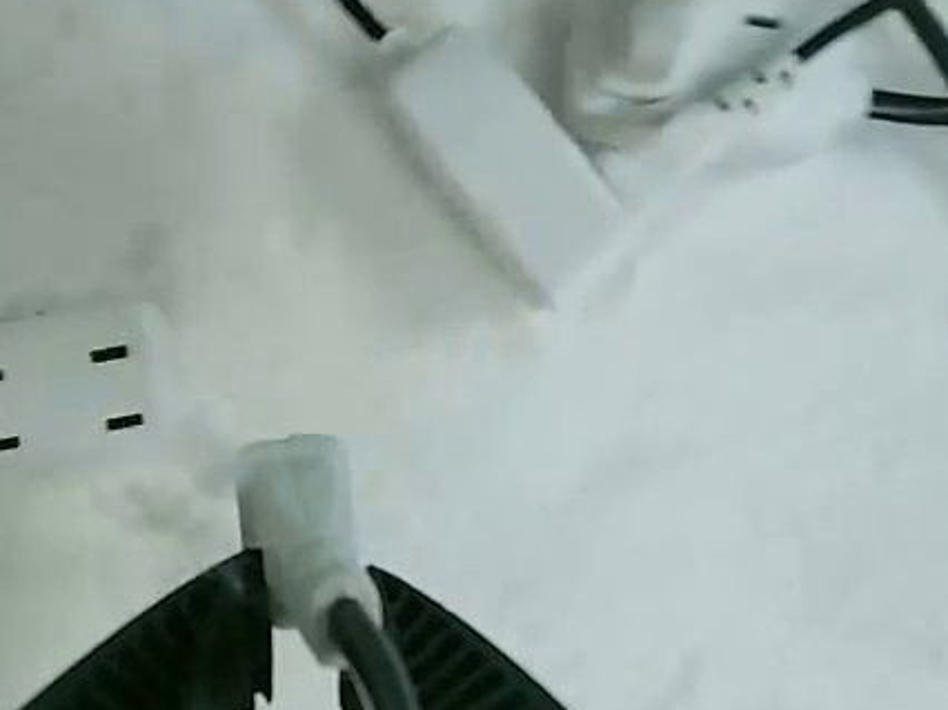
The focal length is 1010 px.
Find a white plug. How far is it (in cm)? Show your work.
Position in the image: (294, 510)
Endpoints: (262, 562), (356, 541)
Size in the image = √((356 - 262)² + (562 - 541)²) = 96 px
Actual size ≈ 1.3 cm
Depth = focal length × actual size / size in the image = 1010 × 1.3 / 96 = 13.7 cm
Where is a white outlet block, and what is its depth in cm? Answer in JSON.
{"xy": [27, 392], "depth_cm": 19.5}
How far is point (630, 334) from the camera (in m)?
0.202
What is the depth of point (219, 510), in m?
0.198
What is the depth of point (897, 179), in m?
0.207
